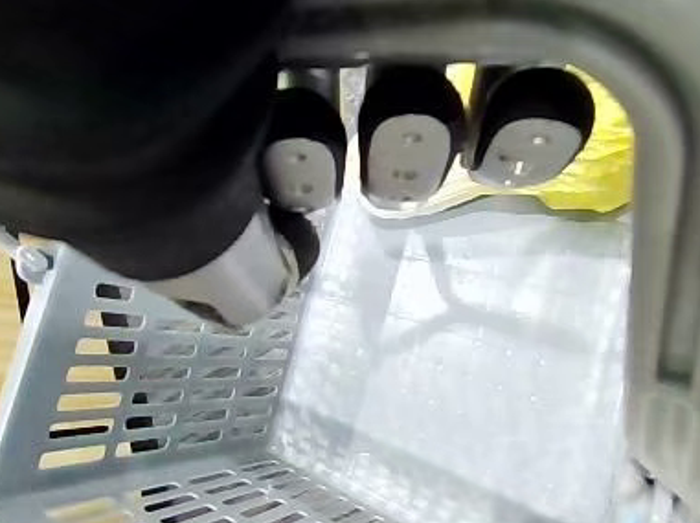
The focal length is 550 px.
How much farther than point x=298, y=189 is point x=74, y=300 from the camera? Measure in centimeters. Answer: 16.6 cm
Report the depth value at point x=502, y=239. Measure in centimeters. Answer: 33.3 cm
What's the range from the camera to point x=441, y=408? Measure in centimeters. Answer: 33.9 cm
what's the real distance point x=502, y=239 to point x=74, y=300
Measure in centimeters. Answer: 23.8 cm
